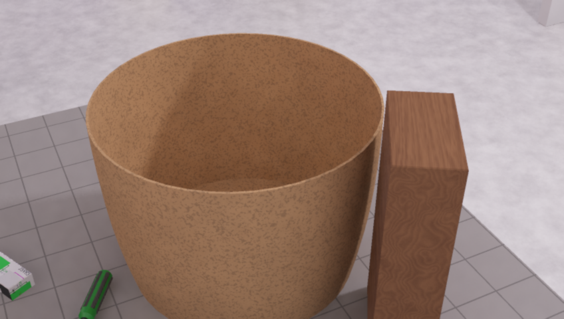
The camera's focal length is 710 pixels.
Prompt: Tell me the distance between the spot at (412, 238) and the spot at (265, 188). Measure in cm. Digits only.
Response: 31.0

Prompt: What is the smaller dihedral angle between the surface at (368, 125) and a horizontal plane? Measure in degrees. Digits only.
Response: 88

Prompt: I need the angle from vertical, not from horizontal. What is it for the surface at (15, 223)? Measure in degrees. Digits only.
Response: 90

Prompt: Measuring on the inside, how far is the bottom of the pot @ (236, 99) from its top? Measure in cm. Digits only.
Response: 17.6

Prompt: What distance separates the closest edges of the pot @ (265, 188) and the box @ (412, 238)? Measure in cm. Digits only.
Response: 0.4

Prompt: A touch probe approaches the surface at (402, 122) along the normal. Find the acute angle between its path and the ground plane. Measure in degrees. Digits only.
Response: 90

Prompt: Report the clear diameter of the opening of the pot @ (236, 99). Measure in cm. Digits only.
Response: 25.4

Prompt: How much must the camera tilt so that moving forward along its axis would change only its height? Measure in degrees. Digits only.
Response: 53

